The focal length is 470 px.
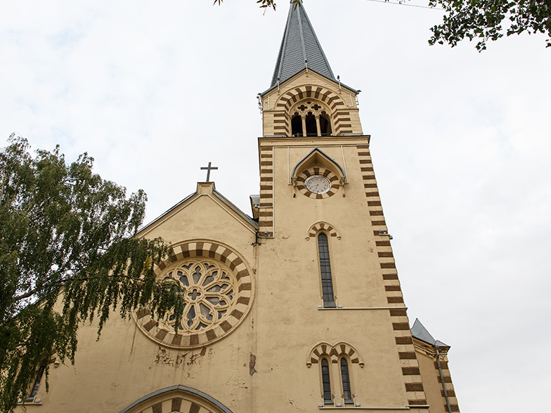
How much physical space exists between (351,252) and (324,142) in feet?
17.9

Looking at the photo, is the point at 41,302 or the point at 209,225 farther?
the point at 209,225

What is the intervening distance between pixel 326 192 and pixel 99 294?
9516 millimetres

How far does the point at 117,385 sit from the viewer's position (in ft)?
40.8

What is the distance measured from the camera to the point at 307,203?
16.9 metres

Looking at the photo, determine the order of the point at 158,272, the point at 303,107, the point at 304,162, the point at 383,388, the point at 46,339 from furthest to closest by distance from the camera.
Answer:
the point at 303,107 → the point at 304,162 → the point at 158,272 → the point at 383,388 → the point at 46,339

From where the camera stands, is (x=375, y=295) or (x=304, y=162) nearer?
(x=375, y=295)

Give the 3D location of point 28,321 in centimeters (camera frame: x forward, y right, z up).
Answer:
(900, -478, -222)

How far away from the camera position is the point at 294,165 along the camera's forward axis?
18174 mm

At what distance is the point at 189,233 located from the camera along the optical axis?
15926mm

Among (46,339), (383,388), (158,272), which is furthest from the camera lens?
(158,272)

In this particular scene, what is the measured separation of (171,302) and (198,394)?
3.11 m

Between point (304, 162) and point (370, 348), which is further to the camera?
point (304, 162)

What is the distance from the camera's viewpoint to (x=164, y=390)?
12.3 metres

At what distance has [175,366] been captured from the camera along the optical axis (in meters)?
12.8

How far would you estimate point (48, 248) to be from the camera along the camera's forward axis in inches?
395

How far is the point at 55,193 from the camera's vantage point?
10676 millimetres

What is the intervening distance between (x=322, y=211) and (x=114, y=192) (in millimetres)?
7568

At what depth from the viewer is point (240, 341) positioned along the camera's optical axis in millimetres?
13366

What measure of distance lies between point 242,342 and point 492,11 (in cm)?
1008

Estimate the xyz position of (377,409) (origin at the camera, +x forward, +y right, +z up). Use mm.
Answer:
(12134, 2596, -5180)

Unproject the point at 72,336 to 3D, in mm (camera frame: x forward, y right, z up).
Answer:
(9731, -4246, -2719)

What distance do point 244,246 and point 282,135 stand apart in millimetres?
6155
